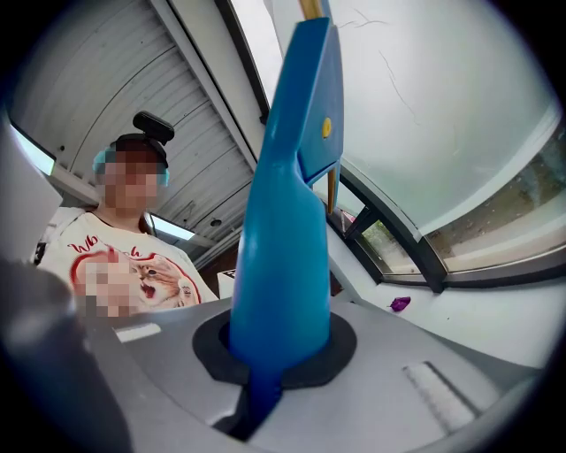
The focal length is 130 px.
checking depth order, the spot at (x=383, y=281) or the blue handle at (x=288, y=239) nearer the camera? The blue handle at (x=288, y=239).
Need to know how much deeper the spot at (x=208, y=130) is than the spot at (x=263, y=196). 126.5 cm.
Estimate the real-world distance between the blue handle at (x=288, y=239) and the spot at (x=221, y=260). 340.0 cm.
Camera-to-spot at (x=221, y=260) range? 299.3 cm.
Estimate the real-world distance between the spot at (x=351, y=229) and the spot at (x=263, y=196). 136.9 cm.
